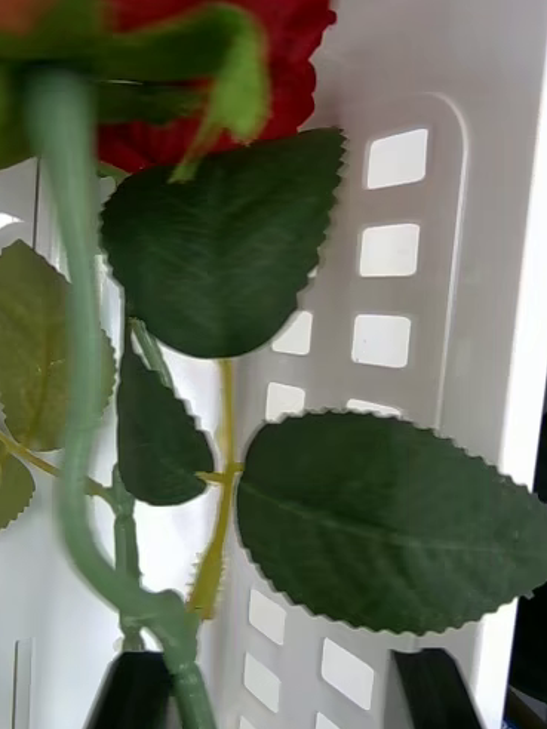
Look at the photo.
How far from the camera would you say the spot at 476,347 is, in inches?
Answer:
Its depth is about 5.9 inches.
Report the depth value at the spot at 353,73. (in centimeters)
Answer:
Close to 17.6 centimeters.
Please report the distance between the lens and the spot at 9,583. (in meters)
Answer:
0.177 meters from the camera.
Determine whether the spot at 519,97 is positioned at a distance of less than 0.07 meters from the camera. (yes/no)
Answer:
No
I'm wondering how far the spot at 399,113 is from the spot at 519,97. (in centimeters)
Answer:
Straight line: 3.6 centimeters.
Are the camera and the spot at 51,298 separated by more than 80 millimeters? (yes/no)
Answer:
Yes
